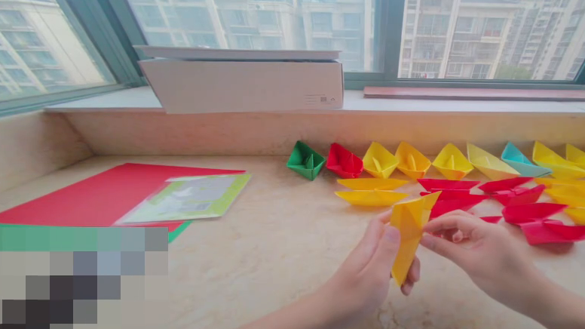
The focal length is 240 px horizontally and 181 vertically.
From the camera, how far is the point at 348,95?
619 millimetres

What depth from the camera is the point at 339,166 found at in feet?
1.78

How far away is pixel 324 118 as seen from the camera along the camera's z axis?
0.56 m

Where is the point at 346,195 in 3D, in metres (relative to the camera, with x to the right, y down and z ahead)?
(0.097, 0.075, 0.437)

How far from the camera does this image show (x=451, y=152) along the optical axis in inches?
19.37

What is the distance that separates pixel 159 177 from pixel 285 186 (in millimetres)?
270

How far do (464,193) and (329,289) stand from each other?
1.062 ft

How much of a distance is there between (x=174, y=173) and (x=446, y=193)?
1.899ft

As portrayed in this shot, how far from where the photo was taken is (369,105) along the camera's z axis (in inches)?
21.08

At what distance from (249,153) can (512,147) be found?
0.68 metres

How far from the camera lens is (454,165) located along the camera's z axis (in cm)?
46.0

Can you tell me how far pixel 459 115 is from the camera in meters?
0.47

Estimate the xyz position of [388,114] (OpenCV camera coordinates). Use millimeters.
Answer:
(218, -153, 516)

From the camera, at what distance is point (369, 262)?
226mm

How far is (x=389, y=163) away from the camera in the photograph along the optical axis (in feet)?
1.68

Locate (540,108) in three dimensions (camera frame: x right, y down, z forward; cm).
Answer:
(58.7, -17.6, 41.4)
